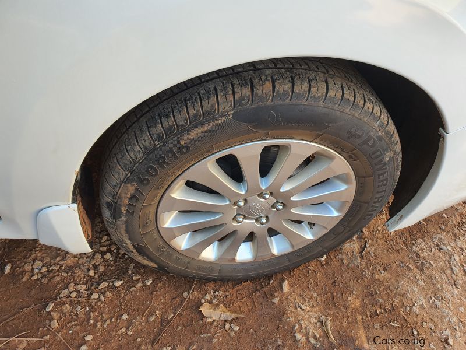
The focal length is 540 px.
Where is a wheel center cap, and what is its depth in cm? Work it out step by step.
Pixel: (256, 207)
Opposite edges: (236, 210), (275, 201)
Apparent size = √((275 - 236)² + (210 - 201)²) = 40 px
Actual size ≈ 8.6 cm
Distance = focal length · actual size / apparent size = 540 · 8.6 / 40 = 116.1 cm
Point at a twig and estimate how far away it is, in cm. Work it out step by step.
Pixel: (175, 314)
Opposite edges: (154, 345), (195, 279)
Apparent size = √((195 - 154)² + (345 - 279)²) = 78 px
Actual size ≈ 18.5 cm
Distance = focal length · actual size / apparent size = 540 · 18.5 / 78 = 128.1 cm
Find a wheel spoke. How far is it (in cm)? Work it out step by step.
Pixel: (313, 174)
Opposite edges: (280, 190), (341, 161)
Apparent size = √((341 - 280)² + (190 - 161)²) = 68 px
Actual size ≈ 14.3 cm
Distance = focal length · actual size / apparent size = 540 · 14.3 / 68 = 113.6 cm
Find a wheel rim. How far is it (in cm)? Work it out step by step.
Pixel: (256, 200)
Opposite edges: (158, 225), (354, 176)
Apparent size = √((354 - 158)² + (225 - 176)²) = 202 px
Actual size ≈ 43.8 cm
Distance = focal length · actual size / apparent size = 540 · 43.8 / 202 = 117.1 cm
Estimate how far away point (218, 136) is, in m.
1.01
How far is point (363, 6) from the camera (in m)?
0.91
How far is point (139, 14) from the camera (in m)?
0.86
